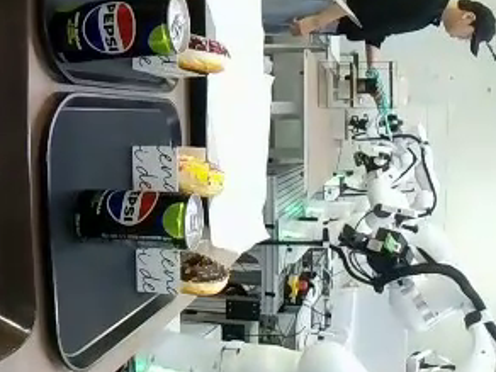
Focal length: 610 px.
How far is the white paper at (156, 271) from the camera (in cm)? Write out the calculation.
Physical span: about 5.2 cm
Endpoints: (136, 271), (179, 271)
Span in the image = 179 - 136 = 43 px
Distance = focal length * physical span / span in the image = 610 * 5.2 / 43 = 73.8 cm
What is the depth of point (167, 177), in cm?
67.4
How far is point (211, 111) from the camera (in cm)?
86.8
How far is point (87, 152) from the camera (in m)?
0.582
